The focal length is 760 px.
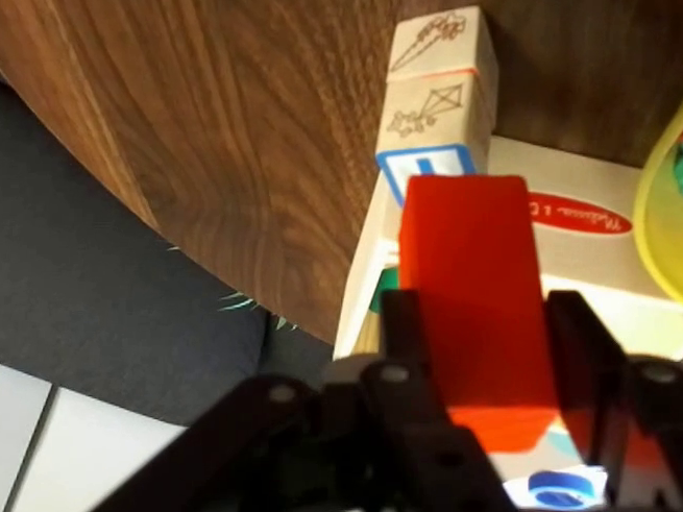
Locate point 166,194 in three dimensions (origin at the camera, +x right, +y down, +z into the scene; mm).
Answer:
(-86, -30, 373)

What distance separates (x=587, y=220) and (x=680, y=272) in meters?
0.040

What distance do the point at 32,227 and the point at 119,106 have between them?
1010 millimetres

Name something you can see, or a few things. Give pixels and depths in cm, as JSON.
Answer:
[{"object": "orange block", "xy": [480, 287], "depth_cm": 16.7}, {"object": "white block", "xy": [438, 103], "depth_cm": 23.6}]

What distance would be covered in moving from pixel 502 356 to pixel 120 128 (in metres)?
0.236

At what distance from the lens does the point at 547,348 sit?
15.8cm

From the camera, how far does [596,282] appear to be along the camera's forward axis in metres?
0.272

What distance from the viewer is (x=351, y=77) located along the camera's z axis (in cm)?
29.0

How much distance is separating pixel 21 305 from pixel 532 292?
1246 millimetres

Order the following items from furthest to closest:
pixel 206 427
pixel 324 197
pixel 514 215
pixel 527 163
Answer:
pixel 324 197 → pixel 527 163 → pixel 514 215 → pixel 206 427

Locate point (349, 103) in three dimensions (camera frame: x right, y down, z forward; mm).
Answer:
(3, -60, 302)

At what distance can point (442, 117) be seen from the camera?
23.2cm

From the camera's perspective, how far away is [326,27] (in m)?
0.272

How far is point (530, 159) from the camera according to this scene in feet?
0.980

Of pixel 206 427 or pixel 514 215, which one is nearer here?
pixel 206 427

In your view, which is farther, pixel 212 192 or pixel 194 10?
pixel 212 192

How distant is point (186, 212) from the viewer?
38.2 cm

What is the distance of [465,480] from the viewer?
3.64 inches
